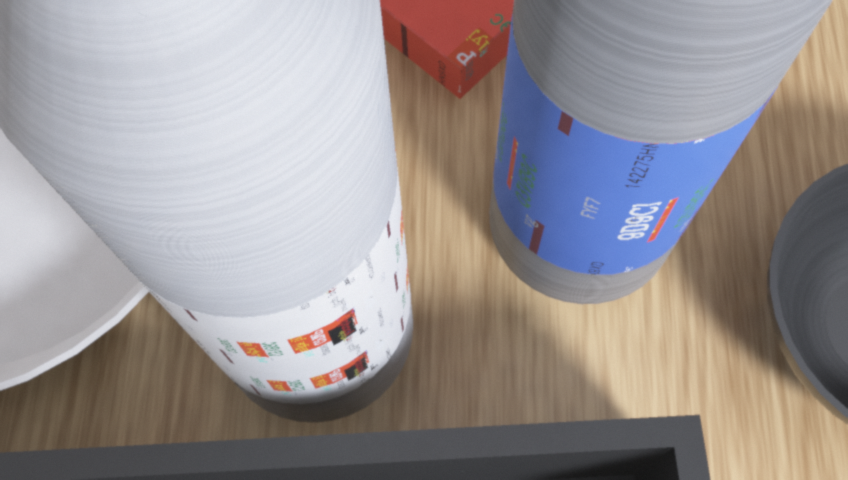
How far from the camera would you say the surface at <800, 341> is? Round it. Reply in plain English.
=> I'd estimate 0.39 m.
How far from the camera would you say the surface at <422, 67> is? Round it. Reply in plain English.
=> I'd estimate 0.46 m.
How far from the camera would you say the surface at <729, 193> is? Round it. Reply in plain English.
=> I'd estimate 0.43 m.
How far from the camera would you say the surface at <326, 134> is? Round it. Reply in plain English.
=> I'd estimate 0.19 m.
